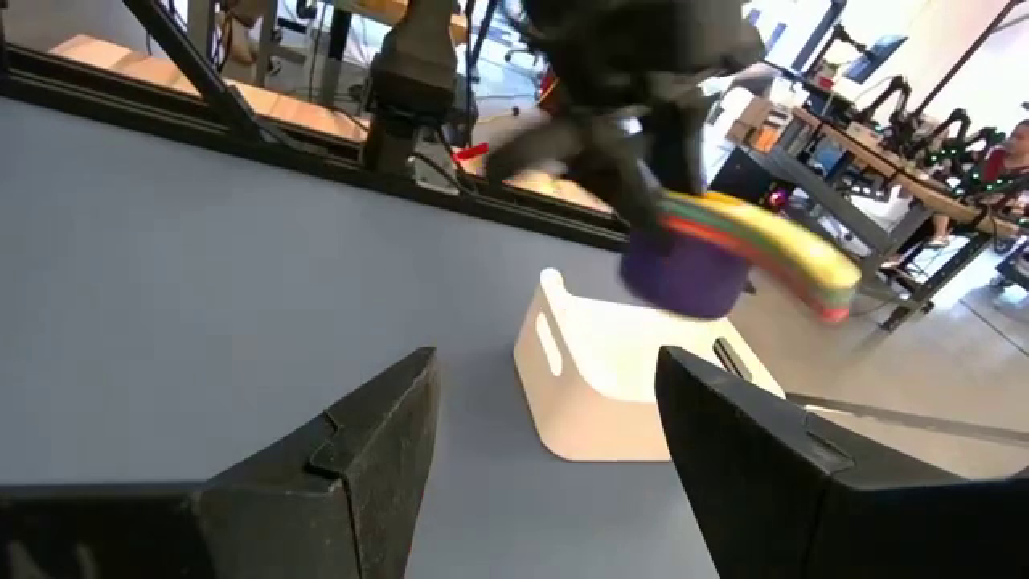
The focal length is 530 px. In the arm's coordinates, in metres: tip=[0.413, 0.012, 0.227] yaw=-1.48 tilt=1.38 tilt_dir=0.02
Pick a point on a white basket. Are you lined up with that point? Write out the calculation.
White basket: pixel (619, 386)
Spot straight below the gripper: below the image
Error right in the image ~ 0.114 m
Error up in the image ~ 0.178 m
Image right, in the arm's axes = (cos(yaw), sin(yaw)) = (cos(-1.48), sin(-1.48)) = (0.091, -0.996)
Image up, in the arm's axes = (-sin(yaw), cos(yaw)) = (0.996, 0.091)
Move = error right * image right + error up * image up = 0.114 * (0.091, -0.996) + 0.178 * (0.996, 0.091) = (0.188, -0.097) m
Goal = tip + move = (0.413, 0.012) + (0.188, -0.097) = (0.601, -0.085) m
Length of the move = sqrt(0.188**2 + (-0.097)**2) = 0.212 m
Lined up (within 0.02 m)? 0.212 >= 0.02, so no
